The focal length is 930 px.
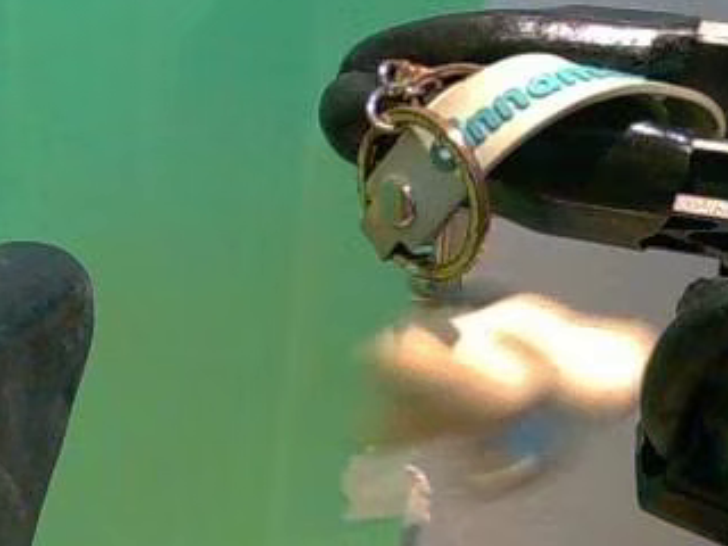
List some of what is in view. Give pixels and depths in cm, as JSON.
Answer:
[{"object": "keys", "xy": [424, 192], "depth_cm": 14.0}]

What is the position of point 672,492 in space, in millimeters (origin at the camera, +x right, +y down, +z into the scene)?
(32, 23, 100)

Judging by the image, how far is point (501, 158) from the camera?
0.432ft

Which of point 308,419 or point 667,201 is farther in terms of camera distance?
point 308,419

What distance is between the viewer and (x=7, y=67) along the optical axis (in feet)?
1.066

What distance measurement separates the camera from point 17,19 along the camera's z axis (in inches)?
12.58

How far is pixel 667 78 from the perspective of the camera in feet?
0.478

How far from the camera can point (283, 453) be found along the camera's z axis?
1.533 feet

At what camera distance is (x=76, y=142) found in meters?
0.349

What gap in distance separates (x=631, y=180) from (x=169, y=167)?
26.3cm

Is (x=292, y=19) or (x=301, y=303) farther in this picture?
(x=301, y=303)

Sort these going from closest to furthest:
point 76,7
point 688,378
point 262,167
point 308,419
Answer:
1. point 688,378
2. point 76,7
3. point 262,167
4. point 308,419

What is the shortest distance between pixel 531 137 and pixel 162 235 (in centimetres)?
26.6

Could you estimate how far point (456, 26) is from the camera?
5.95 inches

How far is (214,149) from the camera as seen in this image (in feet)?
1.245

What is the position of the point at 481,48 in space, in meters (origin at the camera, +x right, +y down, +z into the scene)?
(0.019, -0.036, 0.148)

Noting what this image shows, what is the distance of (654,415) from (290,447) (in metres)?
0.383

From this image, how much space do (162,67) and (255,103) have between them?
0.044 m
